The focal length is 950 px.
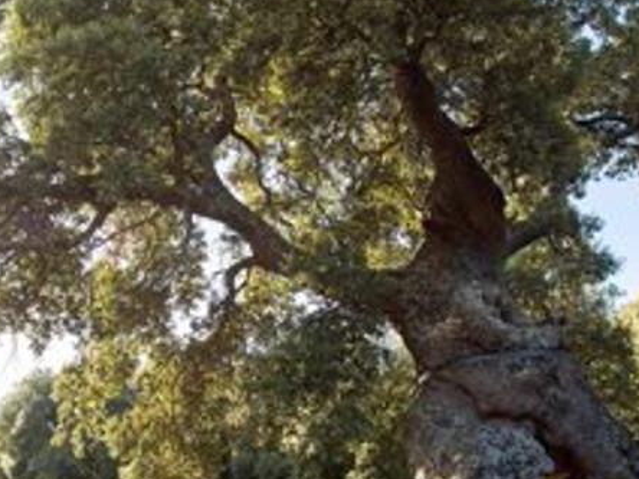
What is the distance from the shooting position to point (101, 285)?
19.0 m

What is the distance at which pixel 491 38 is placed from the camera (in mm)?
15582

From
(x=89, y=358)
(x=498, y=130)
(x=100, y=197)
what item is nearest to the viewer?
(x=100, y=197)

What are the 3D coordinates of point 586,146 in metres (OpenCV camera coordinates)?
(5.01, -1.76, 18.29)

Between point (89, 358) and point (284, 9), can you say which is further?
point (89, 358)

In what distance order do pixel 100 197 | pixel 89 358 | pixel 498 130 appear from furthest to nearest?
pixel 89 358 > pixel 498 130 > pixel 100 197

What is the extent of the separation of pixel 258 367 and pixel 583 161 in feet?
22.8

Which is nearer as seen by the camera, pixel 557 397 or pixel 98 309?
pixel 557 397

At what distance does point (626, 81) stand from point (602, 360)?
16.3ft

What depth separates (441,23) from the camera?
15125 mm

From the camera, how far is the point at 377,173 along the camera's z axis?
64.8 feet

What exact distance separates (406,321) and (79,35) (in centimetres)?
717

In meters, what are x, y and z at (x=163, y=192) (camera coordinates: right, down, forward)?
(-2.55, -0.77, 15.28)

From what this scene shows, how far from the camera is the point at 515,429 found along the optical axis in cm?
1448

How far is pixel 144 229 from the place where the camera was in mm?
20086

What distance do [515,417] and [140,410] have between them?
28.6 ft

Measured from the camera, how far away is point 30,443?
44970mm

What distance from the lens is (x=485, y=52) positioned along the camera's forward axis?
16.0 meters

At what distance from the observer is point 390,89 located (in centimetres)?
1813

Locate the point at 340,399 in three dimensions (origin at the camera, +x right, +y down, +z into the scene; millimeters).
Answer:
(323, 2537, 15069)

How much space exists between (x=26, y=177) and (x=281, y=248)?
4674 millimetres

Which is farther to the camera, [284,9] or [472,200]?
[472,200]

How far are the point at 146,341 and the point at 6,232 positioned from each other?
3.99 metres
